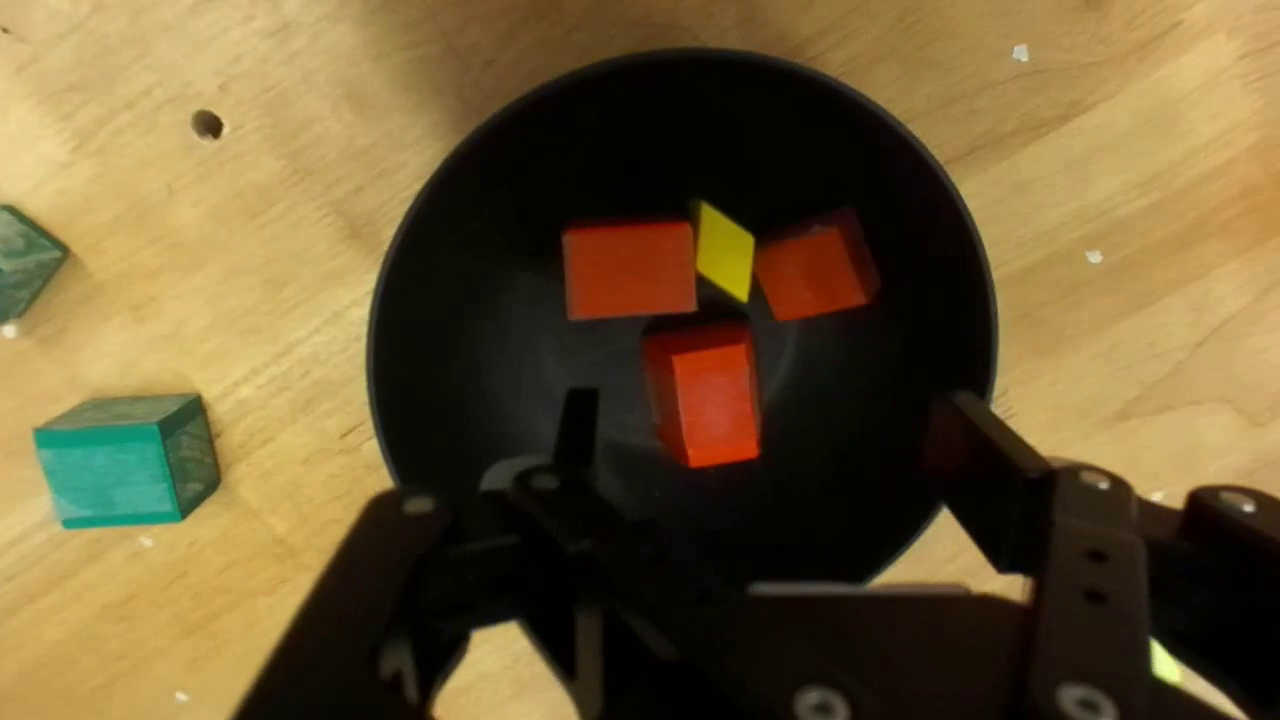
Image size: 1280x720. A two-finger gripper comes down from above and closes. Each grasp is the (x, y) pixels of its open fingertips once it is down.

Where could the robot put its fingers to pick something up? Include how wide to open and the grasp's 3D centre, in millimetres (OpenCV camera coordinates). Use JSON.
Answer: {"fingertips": [[49, 518], [278, 452]], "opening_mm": 89, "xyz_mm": [-174, 44, 266]}

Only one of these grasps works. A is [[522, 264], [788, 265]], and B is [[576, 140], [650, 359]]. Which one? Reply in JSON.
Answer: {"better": "A", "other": "blocked"}

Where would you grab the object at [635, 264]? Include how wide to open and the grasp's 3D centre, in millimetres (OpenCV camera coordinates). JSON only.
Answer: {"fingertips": [[653, 165], [658, 325]], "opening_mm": 52, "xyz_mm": [4, -38, 239]}

